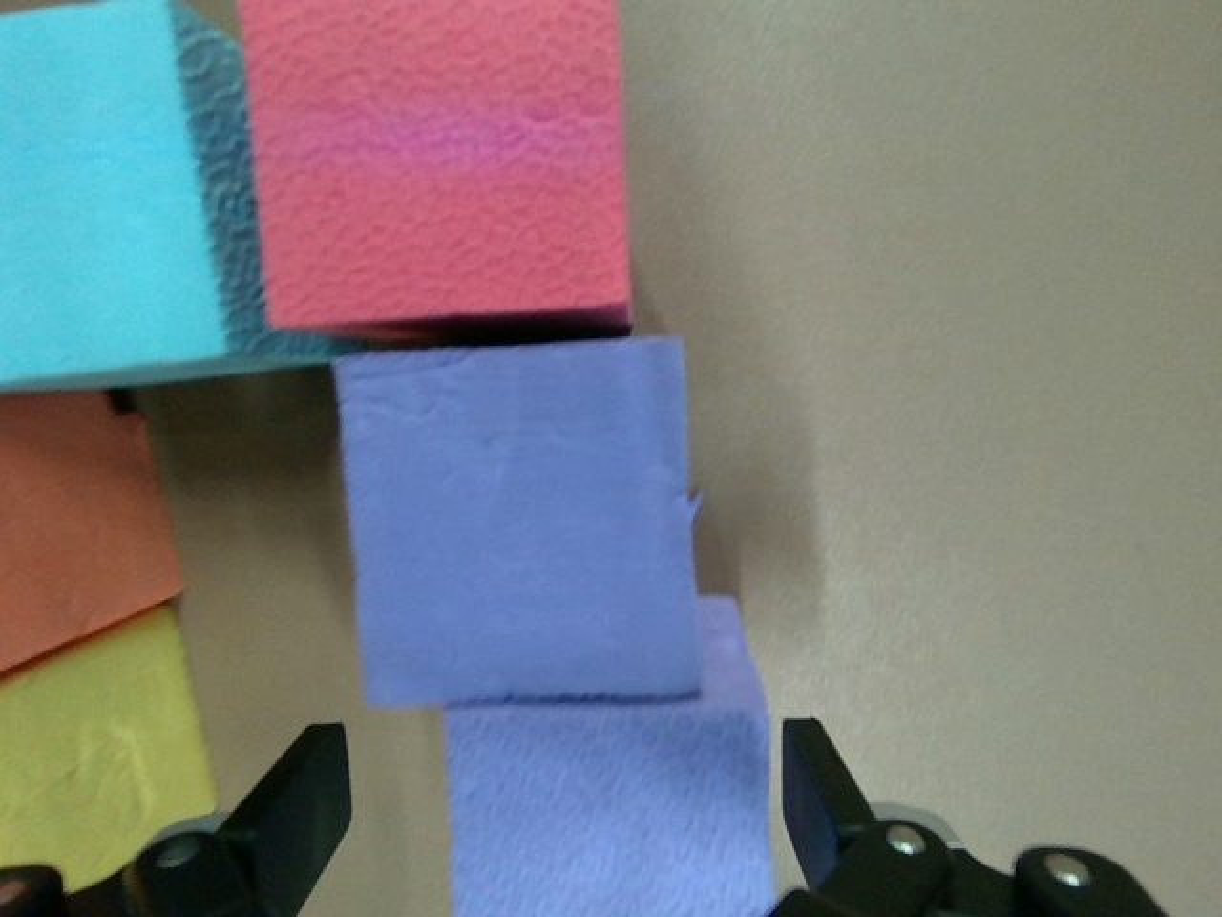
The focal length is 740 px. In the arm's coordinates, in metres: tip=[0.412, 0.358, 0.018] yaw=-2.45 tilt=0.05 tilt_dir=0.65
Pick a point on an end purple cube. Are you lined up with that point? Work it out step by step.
End purple cube: at (613, 803)
Going straight down, the gripper lands at: (566, 730)
Offset right in the picture ~ 0.013 m
Offset up in the picture ~ 0.006 m (measured in the arm's xy plane; from this camera angle, the point appears below the landing spot)
Picture right, in the arm's axes = (cos(yaw), sin(yaw)) = (cos(-2.45), sin(-2.45)) = (-0.770, -0.638)
Picture up, in the arm's axes = (-sin(yaw), cos(yaw)) = (0.638, -0.770)
Move = offset right * picture right + offset up * picture up = 0.013 * (-0.770, -0.638) + 0.006 * (0.638, -0.770) = (-0.006, -0.013) m
Target = tip + move = (0.412, 0.358) + (-0.006, -0.013) = (0.406, 0.345) m
Distance to move = sqrt((-0.006)**2 + (-0.013)**2) = 0.014 m
Lined up (within 0.02 m)? 0.014 < 0.02, so yes
